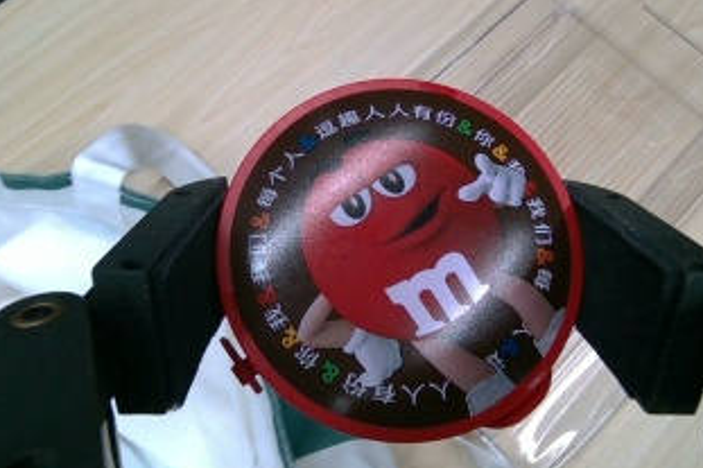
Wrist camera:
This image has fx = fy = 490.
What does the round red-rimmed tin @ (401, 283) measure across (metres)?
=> roughly 0.060m
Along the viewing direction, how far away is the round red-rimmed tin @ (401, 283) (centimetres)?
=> 7.9cm from the camera.
